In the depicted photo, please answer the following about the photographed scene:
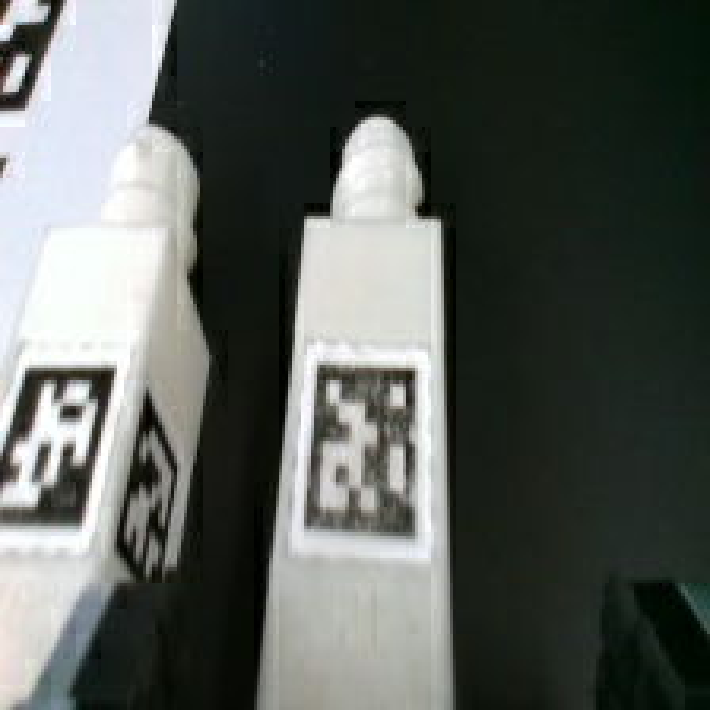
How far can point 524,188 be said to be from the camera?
15.1cm

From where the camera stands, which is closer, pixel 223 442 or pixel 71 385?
pixel 71 385

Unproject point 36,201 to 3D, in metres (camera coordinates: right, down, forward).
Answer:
(-0.102, -0.026, 0.158)

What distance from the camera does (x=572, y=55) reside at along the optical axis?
6.70 inches

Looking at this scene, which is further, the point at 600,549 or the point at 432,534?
the point at 600,549

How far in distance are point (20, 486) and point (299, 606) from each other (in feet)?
0.177

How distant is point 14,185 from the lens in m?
0.161

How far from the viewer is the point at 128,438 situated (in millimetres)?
95

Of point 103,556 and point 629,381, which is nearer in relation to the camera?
point 103,556

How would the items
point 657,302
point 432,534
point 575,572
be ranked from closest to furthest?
point 432,534
point 575,572
point 657,302

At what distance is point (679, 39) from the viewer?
17.1 centimetres

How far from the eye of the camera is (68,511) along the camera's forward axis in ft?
0.291

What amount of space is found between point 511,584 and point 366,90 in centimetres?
10.3

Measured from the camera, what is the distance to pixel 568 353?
13.1 centimetres

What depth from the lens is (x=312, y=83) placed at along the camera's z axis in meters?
0.171

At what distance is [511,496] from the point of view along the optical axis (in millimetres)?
118

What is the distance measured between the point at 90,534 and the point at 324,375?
0.044 m

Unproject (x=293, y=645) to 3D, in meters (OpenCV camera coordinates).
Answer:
(-0.010, 0.026, 0.077)

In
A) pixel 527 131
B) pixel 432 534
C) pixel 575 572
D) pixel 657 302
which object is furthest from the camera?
pixel 527 131

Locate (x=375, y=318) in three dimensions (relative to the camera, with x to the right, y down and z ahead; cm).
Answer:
(0.3, -0.3, 9.9)

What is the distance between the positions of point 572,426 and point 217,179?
11.1 centimetres

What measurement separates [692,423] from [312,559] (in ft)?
0.321

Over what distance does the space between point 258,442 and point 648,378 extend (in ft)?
0.324
